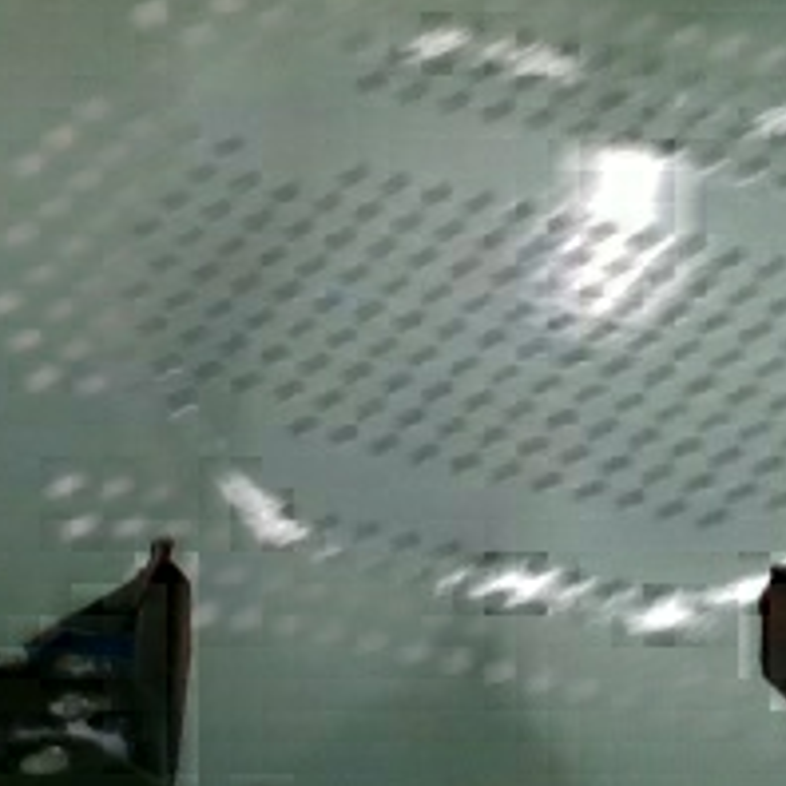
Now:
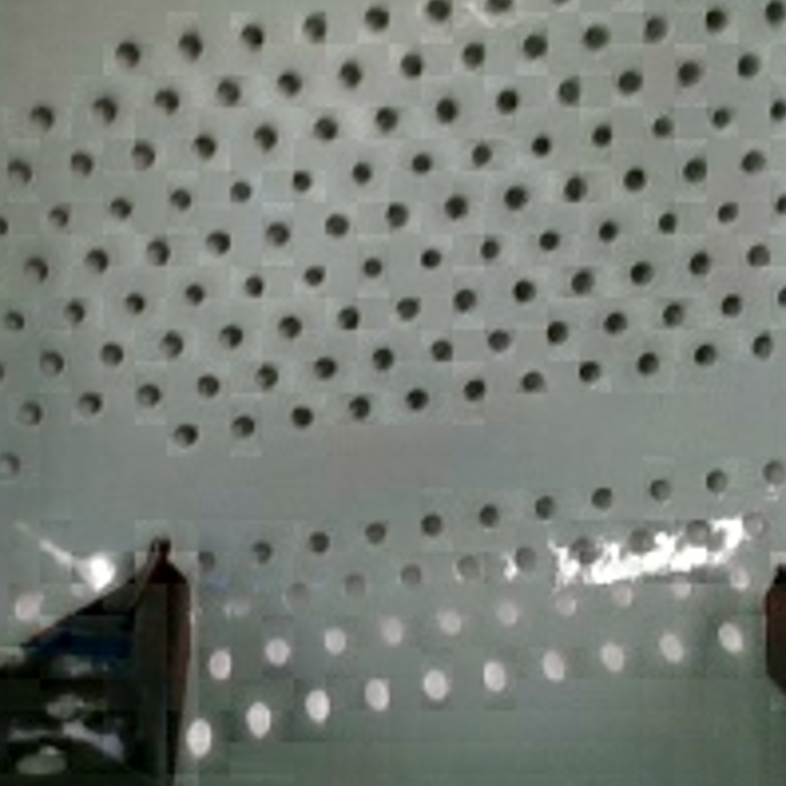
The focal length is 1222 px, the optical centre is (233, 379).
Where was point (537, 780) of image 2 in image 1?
out of view
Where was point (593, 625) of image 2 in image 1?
out of view
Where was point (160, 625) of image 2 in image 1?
on the gripper
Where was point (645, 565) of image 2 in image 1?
out of view
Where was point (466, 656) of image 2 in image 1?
out of view
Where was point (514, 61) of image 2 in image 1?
out of view
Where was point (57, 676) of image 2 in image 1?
on the gripper
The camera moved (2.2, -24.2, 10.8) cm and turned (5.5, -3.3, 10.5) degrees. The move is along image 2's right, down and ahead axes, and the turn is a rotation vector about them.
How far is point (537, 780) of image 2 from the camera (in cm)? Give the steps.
In image 1: out of view, so can't triangulate
Depth ≈ 17.8 cm
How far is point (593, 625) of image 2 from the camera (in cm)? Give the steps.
In image 1: out of view, so can't triangulate
Depth ≈ 17.7 cm
